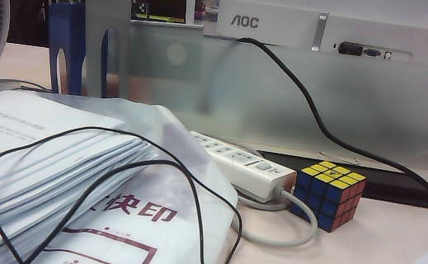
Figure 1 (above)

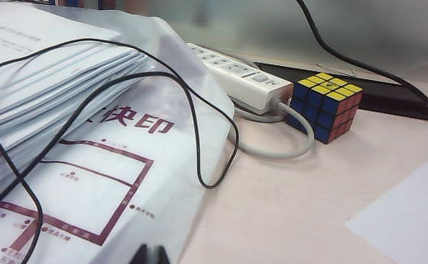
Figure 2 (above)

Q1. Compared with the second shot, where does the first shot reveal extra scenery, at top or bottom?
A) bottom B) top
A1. B

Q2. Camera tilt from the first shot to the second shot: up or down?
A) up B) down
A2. B

